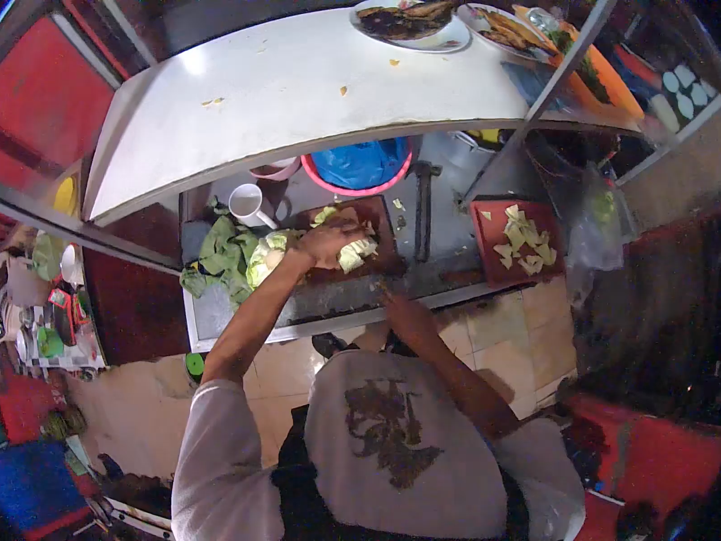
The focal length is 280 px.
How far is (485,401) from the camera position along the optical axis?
16.08 inches

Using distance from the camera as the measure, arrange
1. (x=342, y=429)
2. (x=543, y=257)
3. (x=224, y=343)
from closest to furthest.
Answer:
(x=342, y=429), (x=224, y=343), (x=543, y=257)

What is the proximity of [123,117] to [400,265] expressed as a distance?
2.197ft

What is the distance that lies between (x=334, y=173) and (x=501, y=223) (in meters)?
0.417

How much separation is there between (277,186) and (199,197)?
23.0 centimetres

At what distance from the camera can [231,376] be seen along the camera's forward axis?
0.319 meters

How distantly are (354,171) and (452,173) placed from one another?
28.5 cm

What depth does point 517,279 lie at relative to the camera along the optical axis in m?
0.618

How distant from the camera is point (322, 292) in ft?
1.979

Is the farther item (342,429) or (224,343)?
(224,343)

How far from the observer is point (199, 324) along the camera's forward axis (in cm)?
59.2

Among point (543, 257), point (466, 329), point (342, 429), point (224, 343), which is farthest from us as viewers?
point (466, 329)

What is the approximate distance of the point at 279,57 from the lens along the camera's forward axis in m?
0.332

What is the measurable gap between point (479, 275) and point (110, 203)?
754 mm

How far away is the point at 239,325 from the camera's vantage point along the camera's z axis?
0.379 meters

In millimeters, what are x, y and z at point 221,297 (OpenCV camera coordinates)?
(-329, 66, 603)

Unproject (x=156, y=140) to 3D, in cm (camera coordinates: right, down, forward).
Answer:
(-31.6, -20.1, 30.9)

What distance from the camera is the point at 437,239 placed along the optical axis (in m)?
0.622

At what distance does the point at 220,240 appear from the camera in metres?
0.544

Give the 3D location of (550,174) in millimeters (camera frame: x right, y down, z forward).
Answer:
(510, -249, 580)

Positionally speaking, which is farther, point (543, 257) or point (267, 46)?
point (543, 257)

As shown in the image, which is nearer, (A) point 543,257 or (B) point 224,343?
(B) point 224,343

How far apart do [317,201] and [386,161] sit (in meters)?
0.280
